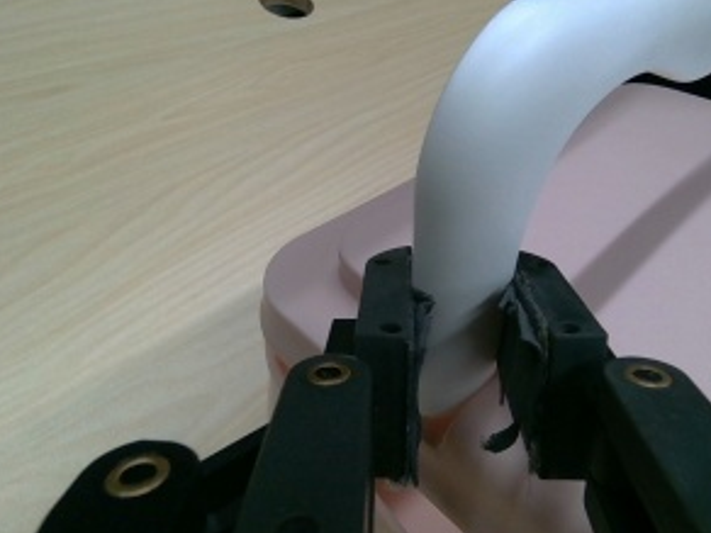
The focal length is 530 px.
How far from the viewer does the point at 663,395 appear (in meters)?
0.06

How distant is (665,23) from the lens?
0.251ft

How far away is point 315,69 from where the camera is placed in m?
0.45

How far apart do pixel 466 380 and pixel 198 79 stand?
0.38 meters

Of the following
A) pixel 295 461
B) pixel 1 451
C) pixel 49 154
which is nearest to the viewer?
pixel 295 461

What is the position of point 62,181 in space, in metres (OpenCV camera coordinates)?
(-0.179, -0.052, 0.344)

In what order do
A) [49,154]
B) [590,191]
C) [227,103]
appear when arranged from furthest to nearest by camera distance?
[227,103], [49,154], [590,191]

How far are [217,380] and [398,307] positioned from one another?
0.747ft

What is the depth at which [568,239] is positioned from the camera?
151 mm

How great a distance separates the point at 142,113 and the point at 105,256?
0.12 m

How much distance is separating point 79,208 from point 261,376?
0.503ft

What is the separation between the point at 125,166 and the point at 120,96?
2.64 inches

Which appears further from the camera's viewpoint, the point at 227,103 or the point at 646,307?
the point at 227,103

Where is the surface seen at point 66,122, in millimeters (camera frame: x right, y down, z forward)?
(-189, -95, 370)

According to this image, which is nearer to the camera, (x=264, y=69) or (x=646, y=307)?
(x=646, y=307)

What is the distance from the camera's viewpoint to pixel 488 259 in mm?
87

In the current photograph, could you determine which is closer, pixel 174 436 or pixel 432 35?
pixel 174 436

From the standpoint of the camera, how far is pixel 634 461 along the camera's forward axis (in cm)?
5.8

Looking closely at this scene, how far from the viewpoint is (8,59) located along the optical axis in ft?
1.29

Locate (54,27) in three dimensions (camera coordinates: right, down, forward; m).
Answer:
(-0.222, -0.178, 0.418)

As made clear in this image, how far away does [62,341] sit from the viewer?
0.29m

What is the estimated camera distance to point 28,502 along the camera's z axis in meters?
0.25

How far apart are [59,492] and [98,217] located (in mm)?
156
